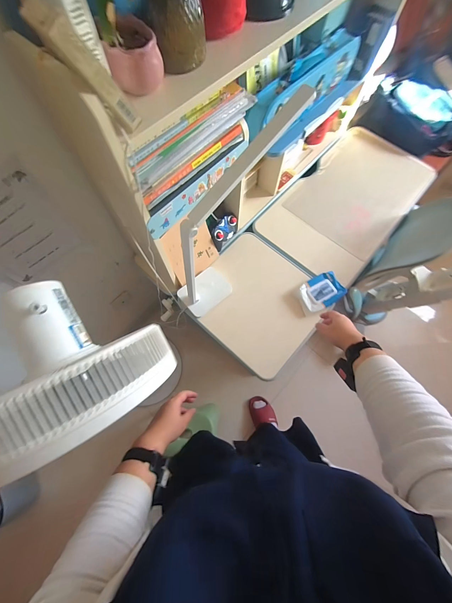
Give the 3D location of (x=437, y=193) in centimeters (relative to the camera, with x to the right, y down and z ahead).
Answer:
(152.8, -78.1, 180.7)

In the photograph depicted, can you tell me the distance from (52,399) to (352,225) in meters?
1.166

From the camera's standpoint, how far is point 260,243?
901 mm

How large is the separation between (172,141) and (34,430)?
49.1 centimetres

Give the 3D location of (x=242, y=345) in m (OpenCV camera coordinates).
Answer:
(0.056, 0.149, 0.843)

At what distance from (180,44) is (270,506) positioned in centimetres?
65.2

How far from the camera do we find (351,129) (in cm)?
118.6

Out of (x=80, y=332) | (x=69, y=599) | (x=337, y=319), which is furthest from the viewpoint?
(x=337, y=319)

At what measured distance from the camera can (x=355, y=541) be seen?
199 millimetres

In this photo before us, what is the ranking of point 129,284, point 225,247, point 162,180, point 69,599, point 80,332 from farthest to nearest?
point 129,284
point 225,247
point 162,180
point 80,332
point 69,599

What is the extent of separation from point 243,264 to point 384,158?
3.021 ft

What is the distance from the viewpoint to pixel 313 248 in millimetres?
999

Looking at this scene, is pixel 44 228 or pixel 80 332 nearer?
pixel 80 332

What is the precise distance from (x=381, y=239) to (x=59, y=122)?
1116 millimetres

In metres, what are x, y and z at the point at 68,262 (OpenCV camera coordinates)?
(-0.467, -0.114, 0.741)

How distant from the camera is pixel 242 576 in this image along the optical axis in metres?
0.187

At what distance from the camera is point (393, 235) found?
3.430ft

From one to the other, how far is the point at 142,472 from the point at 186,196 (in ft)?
1.852

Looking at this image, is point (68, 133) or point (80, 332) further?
point (68, 133)

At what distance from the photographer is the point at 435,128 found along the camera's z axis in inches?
43.15

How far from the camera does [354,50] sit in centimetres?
83.5

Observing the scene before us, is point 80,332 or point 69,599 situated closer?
point 69,599

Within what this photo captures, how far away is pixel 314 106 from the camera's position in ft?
2.875
